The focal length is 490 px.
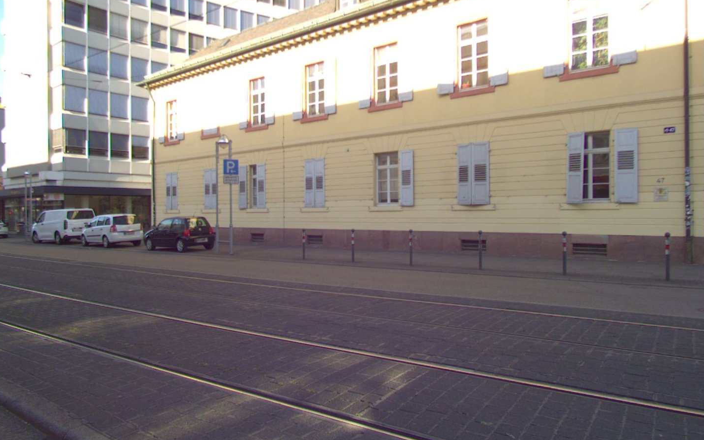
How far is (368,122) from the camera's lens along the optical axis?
63.0 ft

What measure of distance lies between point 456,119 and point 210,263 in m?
9.57

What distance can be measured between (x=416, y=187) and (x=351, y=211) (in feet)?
10.00

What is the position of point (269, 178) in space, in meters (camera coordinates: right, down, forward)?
(-3.79, -1.84, 22.49)

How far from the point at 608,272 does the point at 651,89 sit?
5296 mm

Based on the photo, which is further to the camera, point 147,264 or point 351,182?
point 351,182

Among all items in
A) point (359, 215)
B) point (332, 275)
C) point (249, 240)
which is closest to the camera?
point (332, 275)

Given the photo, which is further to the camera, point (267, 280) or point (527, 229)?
point (527, 229)

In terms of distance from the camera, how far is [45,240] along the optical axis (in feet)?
90.4

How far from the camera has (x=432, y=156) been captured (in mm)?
17690

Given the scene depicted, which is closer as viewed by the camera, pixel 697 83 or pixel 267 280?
pixel 267 280

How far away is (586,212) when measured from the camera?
1489cm

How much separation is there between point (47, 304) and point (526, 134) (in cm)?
1376

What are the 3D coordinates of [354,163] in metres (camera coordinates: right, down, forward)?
(0.07, -2.18, 19.68)

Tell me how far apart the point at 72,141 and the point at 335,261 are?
98.6ft

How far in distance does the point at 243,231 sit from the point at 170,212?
20.2ft

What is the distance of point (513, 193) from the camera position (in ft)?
52.7

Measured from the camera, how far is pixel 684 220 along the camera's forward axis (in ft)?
44.4

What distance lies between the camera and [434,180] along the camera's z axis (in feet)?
57.8

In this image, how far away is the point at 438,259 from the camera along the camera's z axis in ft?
51.3

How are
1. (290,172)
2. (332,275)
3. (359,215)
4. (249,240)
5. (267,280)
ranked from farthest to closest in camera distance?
(249,240) → (290,172) → (359,215) → (332,275) → (267,280)

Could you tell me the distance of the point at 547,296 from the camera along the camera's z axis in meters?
9.02

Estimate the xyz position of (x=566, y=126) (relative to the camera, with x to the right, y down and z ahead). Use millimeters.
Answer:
(6386, -2721, 15122)
